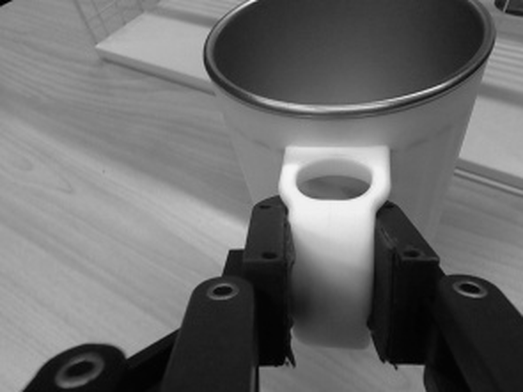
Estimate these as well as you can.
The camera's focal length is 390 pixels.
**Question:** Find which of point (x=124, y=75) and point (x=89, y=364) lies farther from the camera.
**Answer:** Looks like point (x=124, y=75).

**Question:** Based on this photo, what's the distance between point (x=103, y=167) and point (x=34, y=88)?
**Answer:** roughly 0.143 metres

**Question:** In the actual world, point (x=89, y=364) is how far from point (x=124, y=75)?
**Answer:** Roughly 0.353 metres.

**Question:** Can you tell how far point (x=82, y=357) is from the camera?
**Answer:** Somewhere near 0.058 metres.

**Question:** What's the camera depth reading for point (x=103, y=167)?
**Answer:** Looks like 0.294 metres.

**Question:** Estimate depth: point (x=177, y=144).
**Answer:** It's roughly 0.300 metres from the lens.

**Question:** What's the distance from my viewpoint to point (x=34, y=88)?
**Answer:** About 0.370 metres from the camera.

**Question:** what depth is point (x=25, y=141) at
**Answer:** 0.324 metres from the camera.

